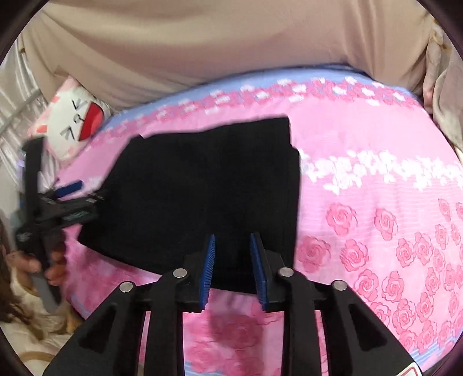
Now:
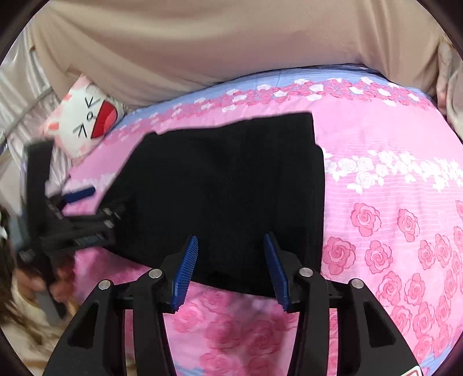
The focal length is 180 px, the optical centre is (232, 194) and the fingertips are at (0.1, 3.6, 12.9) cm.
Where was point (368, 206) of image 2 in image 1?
[345, 205]
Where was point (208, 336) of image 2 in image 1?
[193, 330]
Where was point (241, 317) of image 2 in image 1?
[222, 312]
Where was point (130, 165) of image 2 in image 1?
[116, 168]
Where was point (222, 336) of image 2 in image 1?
[206, 330]
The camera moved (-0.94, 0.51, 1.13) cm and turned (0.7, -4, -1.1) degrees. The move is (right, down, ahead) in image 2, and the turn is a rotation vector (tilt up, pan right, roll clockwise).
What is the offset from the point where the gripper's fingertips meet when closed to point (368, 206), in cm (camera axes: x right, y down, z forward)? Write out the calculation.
In image 1: (345, 205)
Lens distortion: too large to triangulate
Depth by eye ≈ 15.9 cm
Right of the camera ≈ 15.2 cm
Down from the camera ≈ 1.3 cm
Offset = (right, down, depth) − fingertips = (15.2, 1.3, 15.9) − (0.1, 3.6, 12.9) = (15.1, -2.3, 3.0) cm
Between the fingers? no
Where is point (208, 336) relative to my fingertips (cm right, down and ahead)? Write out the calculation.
In image 1: (193, 330)
Lens distortion: too large to triangulate
Depth by eye ≈ 12.8 cm
Right of the camera ≈ -2.3 cm
Down from the camera ≈ 13.3 cm
Offset = (right, down, depth) − fingertips = (-2.3, 13.3, 12.8) − (0.1, 3.6, 12.9) = (-2.4, 9.7, -0.1) cm
Between the fingers? no
